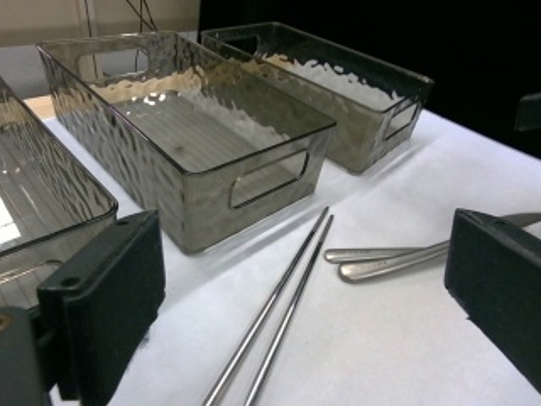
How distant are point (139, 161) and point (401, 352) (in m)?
0.229

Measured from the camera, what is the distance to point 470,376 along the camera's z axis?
0.232 meters

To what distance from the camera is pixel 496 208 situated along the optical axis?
386 millimetres

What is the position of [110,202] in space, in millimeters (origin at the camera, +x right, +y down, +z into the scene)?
(-87, 0, 201)

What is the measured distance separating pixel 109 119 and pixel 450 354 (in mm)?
303

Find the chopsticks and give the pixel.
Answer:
(278, 296)

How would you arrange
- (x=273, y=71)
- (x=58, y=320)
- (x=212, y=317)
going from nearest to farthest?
(x=58, y=320) → (x=212, y=317) → (x=273, y=71)

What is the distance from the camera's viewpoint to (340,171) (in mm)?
398

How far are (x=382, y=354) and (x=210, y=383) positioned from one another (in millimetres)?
111

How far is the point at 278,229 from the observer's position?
0.314 metres

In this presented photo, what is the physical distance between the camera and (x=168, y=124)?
1.372 ft

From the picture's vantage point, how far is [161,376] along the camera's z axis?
0.676 feet

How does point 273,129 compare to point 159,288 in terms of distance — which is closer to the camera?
point 159,288

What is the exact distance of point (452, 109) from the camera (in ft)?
2.520

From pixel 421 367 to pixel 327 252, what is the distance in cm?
10.5

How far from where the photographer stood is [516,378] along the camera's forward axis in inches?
9.27

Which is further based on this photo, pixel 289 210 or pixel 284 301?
pixel 289 210

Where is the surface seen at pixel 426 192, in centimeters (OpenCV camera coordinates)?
(16.9, -1.2, 39.1)
